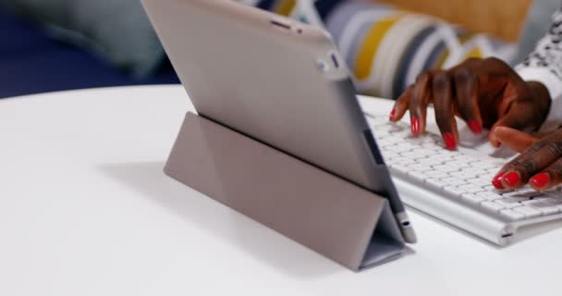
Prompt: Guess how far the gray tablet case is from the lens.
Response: 954 millimetres

